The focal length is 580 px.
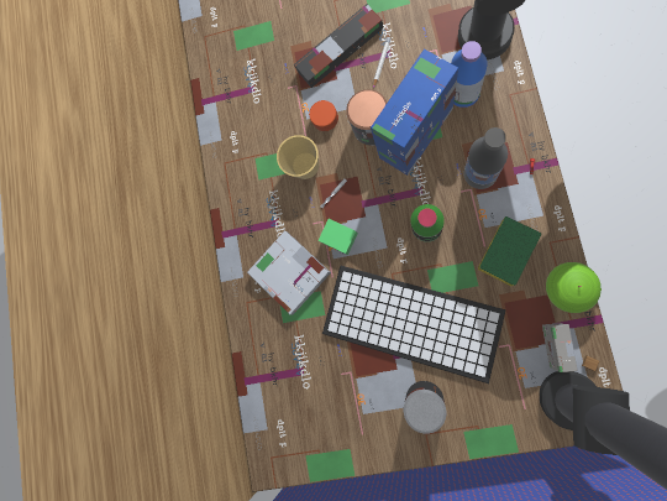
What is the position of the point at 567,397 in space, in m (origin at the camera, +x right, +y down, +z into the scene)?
(0.355, 0.222, 0.919)

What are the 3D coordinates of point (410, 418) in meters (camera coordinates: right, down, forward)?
(0.120, 0.261, 0.935)

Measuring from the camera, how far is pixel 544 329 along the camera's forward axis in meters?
1.02

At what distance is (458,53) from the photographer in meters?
0.95

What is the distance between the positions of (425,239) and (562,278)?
230 millimetres

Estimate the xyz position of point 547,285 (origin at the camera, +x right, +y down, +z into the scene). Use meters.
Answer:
(0.358, 0.056, 0.995)

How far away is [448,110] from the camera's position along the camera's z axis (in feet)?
3.50

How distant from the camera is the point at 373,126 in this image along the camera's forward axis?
914 millimetres

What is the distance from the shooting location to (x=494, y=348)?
1030mm

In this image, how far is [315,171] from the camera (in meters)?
1.10

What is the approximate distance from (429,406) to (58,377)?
0.56 m

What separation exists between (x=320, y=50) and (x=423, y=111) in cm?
31.4

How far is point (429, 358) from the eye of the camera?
1.04 meters

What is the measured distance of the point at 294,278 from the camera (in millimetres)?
1079

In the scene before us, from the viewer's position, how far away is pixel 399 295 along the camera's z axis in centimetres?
106.0
